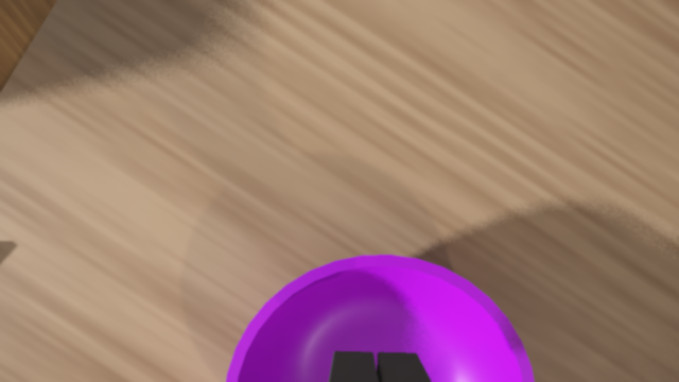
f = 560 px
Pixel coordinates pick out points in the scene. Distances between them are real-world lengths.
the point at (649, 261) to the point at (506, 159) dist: 5 cm
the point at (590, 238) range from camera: 17 cm
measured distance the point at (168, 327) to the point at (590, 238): 13 cm
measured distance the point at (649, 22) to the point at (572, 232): 7 cm
